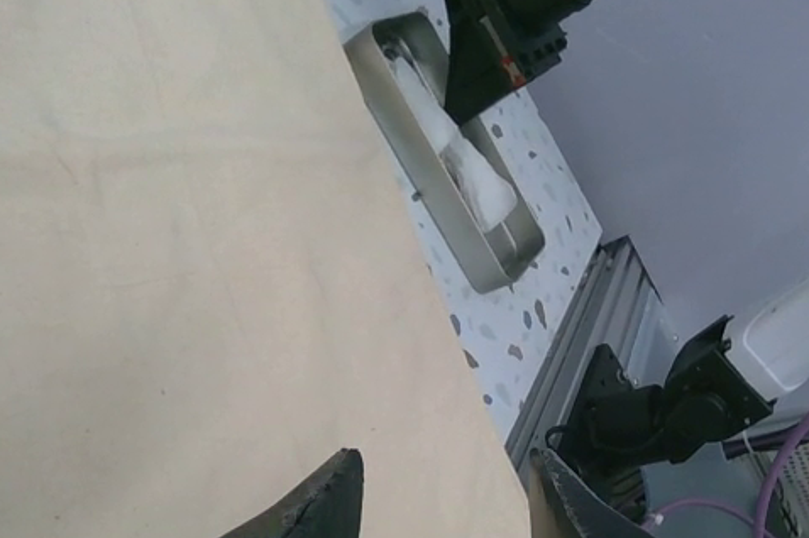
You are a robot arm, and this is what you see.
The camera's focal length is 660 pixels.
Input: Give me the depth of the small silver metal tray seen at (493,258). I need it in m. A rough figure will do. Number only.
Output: 0.47
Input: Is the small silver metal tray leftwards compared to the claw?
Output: No.
